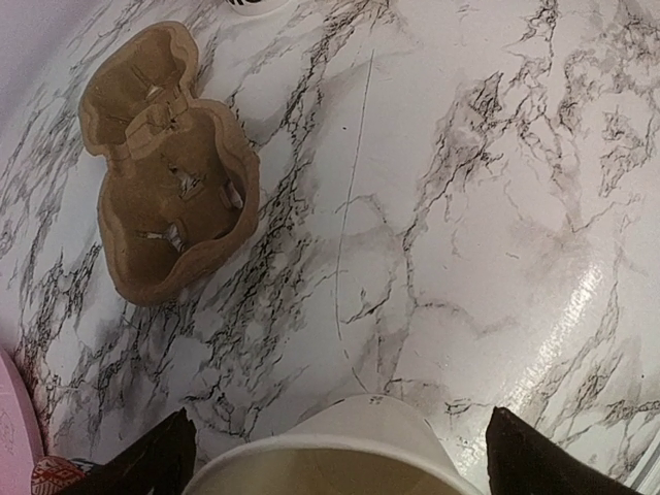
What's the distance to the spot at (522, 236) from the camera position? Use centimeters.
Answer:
~16.9 cm
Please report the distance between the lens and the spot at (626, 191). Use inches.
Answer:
~6.3 in
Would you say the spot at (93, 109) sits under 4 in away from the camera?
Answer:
no
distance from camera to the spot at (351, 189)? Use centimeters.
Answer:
~19.2 cm
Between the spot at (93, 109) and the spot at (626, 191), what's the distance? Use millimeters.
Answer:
~366 mm
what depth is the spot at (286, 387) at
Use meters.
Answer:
~0.179 m
